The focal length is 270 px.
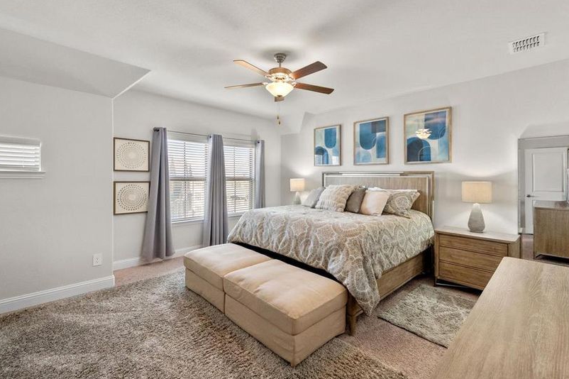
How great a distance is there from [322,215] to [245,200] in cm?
255

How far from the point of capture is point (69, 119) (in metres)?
2.92

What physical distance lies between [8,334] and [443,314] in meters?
3.79

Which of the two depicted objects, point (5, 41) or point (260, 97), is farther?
point (260, 97)

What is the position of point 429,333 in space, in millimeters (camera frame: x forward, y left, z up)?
(2310, -1209, -1198)

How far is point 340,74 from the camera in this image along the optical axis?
3.33 metres

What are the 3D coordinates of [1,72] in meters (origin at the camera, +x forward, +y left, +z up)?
(2.50, 2.64, 1.09)

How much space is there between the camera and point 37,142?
8.97 feet

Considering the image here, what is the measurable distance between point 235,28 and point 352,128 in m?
2.95

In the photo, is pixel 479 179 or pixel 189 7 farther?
pixel 479 179

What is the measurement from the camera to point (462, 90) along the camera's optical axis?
3584 mm

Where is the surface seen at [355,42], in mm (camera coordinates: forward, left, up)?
(2539, -664, 1375)

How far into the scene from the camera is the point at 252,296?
7.01 ft

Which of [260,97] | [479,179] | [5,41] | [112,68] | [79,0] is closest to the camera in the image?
[79,0]

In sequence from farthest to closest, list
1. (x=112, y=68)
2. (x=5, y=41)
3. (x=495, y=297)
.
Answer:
1. (x=112, y=68)
2. (x=5, y=41)
3. (x=495, y=297)

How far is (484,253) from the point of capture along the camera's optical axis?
2985mm

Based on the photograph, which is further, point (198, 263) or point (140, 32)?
point (198, 263)

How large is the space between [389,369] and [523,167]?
2810 millimetres

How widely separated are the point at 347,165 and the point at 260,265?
286 cm

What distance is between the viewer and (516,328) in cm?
82

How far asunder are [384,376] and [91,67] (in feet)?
12.3

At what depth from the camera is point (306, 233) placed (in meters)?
2.79

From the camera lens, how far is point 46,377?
178cm
